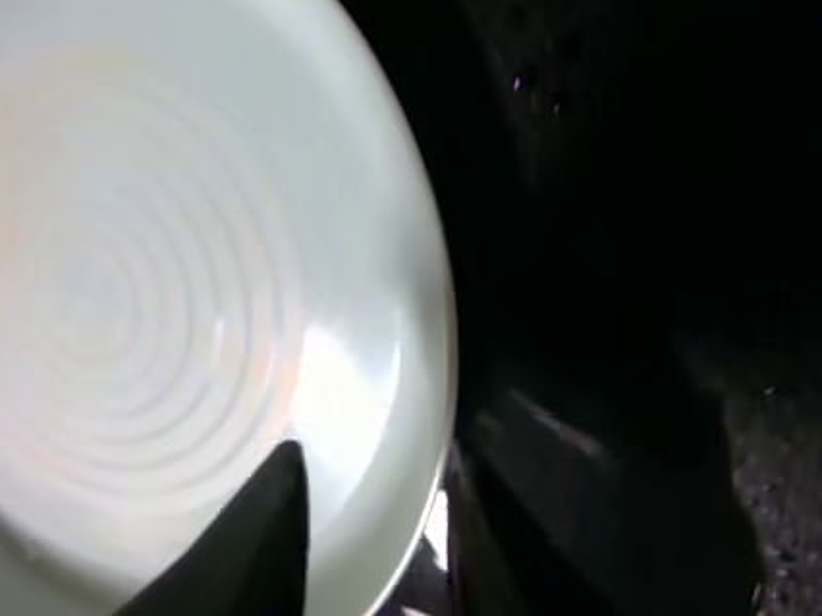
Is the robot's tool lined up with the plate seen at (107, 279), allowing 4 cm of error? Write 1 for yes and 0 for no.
0
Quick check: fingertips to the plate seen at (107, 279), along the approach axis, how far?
2.4 in
